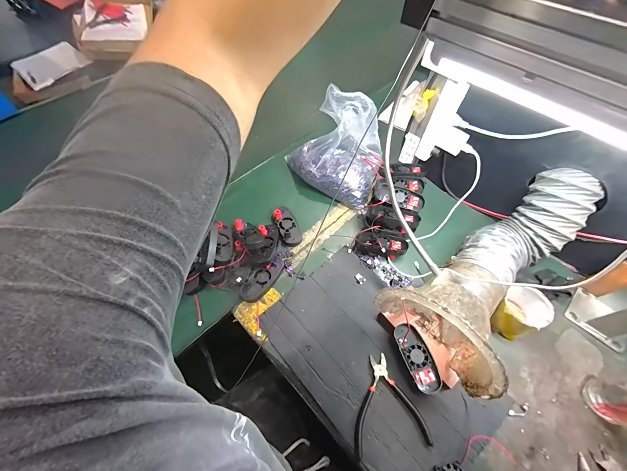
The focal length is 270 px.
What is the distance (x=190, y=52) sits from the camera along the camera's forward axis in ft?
0.555

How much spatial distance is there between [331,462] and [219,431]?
0.455 m

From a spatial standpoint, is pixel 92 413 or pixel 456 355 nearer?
pixel 92 413

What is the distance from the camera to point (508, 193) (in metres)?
0.619

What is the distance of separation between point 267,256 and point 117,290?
0.458 m

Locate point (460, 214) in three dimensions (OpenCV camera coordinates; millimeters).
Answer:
(372, -53, 682)

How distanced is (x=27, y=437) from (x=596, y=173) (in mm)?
719

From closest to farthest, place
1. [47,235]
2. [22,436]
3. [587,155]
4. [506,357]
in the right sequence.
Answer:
1. [22,436]
2. [47,235]
3. [587,155]
4. [506,357]

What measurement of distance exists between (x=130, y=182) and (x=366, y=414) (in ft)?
1.634

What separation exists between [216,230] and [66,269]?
47.7cm

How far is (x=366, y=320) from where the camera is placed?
54.8 centimetres

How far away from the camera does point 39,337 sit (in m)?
0.103

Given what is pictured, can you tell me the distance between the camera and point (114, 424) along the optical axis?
11.8cm

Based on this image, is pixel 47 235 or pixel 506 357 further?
pixel 506 357

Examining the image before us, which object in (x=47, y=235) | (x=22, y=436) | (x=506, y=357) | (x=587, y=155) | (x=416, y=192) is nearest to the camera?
(x=22, y=436)

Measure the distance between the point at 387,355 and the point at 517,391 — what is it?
240 mm

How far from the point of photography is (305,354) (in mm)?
510

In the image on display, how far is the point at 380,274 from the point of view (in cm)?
59.9

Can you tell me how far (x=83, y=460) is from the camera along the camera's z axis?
113 millimetres

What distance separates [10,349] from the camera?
0.098 meters

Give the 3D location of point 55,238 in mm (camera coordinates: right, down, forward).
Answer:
(-112, 1, 117)

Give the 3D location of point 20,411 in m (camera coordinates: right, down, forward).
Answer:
(-0.105, 0.063, 0.096)

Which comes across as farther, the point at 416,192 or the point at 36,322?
the point at 416,192
